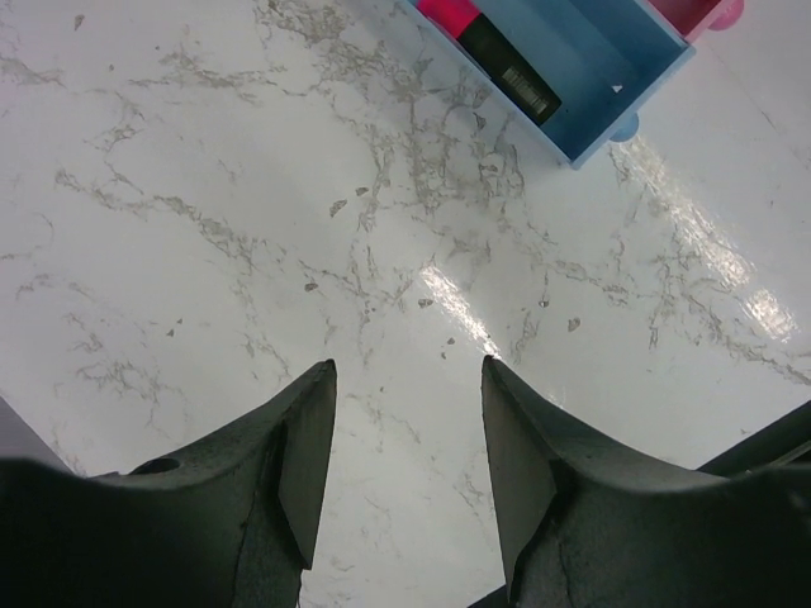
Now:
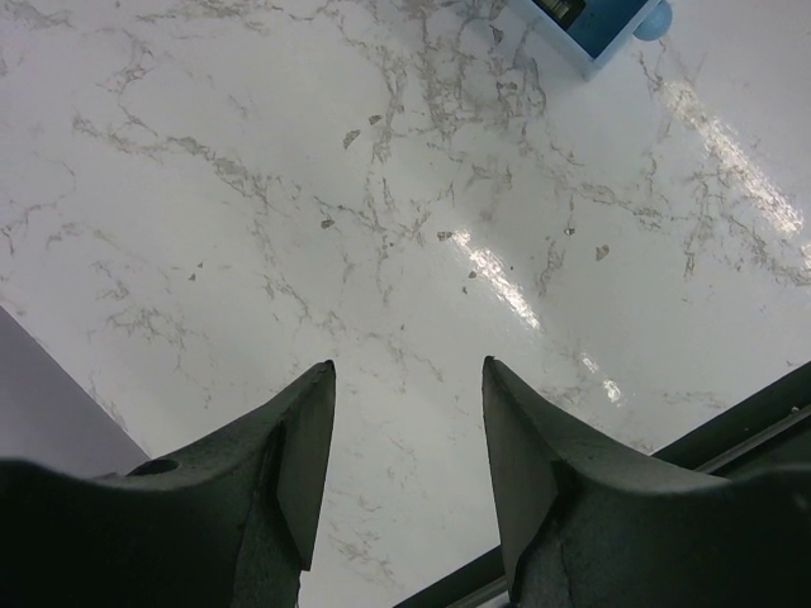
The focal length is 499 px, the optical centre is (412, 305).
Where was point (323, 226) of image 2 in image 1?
[307, 288]
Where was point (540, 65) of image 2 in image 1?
[519, 151]
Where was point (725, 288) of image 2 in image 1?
[685, 360]
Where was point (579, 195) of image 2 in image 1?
[553, 271]
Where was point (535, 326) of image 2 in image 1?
hidden
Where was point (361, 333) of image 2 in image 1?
[340, 394]
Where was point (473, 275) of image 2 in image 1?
[451, 341]
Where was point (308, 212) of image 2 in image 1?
[292, 275]
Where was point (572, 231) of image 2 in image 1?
[546, 303]
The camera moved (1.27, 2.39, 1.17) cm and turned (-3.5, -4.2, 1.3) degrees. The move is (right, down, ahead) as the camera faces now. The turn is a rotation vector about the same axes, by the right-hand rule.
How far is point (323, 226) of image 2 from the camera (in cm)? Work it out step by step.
Same point in image 1: (307, 288)
Lens distortion: small
With the camera's turn undone = (307, 288) rotated by (3.5, 4.2, -1.3) degrees = (344, 260)
Parallax in y = 260 - 226 = 34 px
Pixels from centre = 260 - 305 = -45 px
Depth = (focal length * move down - pixels from centre * move ahead) / parallax = (499 * 2.39 - (-45) * 1.17) / 34 = (1192.61 - (-52.65)) / 34 = 1245.26 / 34 = 36.6 cm
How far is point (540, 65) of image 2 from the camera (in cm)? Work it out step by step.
Same point in image 1: (519, 151)
Lens distortion: small
With the camera's turn undone = (519, 151) rotated by (3.5, 4.2, -1.3) degrees = (557, 111)
Parallax in y = 111 - 65 = 46 px
Pixels from centre = 111 - 305 = -194 px
Depth = (focal length * move down - pixels from centre * move ahead) / parallax = (499 * 2.39 - (-194) * 1.17) / 46 = (1192.61 - (-226.98)) / 46 = 1419.59 / 46 = 30.9 cm
